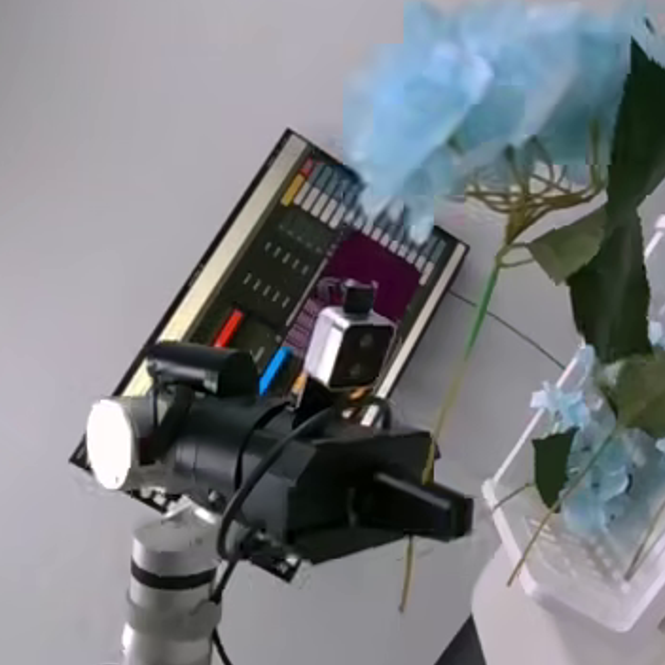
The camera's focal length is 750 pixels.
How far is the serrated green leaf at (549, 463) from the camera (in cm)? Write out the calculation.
Physical span ~ 6.7 cm
Opposite edges: (542, 500), (555, 435)
Apparent span = sqrt((555 - 542)**2 + (500 - 435)**2) = 66 px
Depth = focal length * physical span / apparent span = 750 * 6.7 / 66 = 76.1 cm
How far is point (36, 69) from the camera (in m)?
2.135
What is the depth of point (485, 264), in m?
2.314
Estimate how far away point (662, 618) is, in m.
0.630
